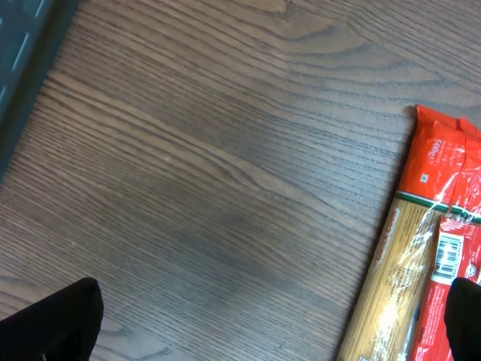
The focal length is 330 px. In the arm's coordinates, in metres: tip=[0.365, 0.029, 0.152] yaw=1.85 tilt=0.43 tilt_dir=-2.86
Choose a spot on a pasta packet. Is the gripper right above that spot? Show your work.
Pasta packet: at (462, 176)
Spot straight below the gripper: (268, 220)
Error right in the picture: about 0.130 m
Error up in the picture: about 0.036 m
Picture right, in the arm's axes = (cos(yaw), sin(yaw)) = (cos(1.85), sin(1.85)) = (-0.276, 0.961)
Picture up, in the arm's axes = (-sin(yaw), cos(yaw)) = (-0.961, -0.276)
Move = error right * picture right + error up * picture up = 0.130 * (-0.276, 0.961) + 0.036 * (-0.961, -0.276) = (-0.070, 0.115) m
Goal = tip + move = (0.365, 0.029) + (-0.070, 0.115) = (0.295, 0.144) m
Distance to move = sqrt((-0.070)^2 + 0.115^2) = 0.135 m
Lined up (within 0.02 m)? 0.135 >= 0.02, so no
